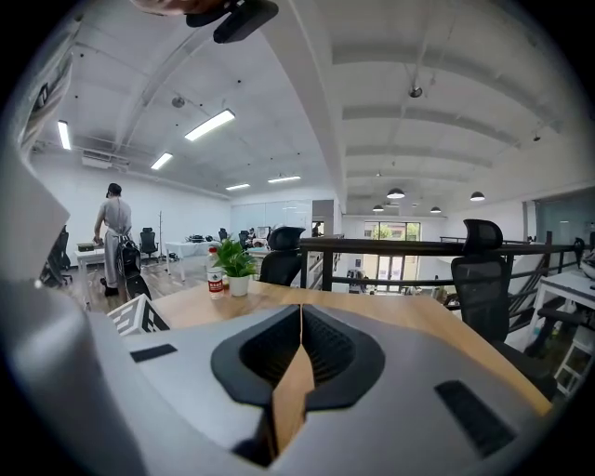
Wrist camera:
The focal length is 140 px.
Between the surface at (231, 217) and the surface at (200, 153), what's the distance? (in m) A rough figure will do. 3.06
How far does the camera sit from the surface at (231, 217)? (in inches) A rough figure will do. 242
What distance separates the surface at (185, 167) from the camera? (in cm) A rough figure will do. 423
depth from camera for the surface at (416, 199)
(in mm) 5346
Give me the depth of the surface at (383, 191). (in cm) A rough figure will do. 592
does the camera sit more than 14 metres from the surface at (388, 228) no
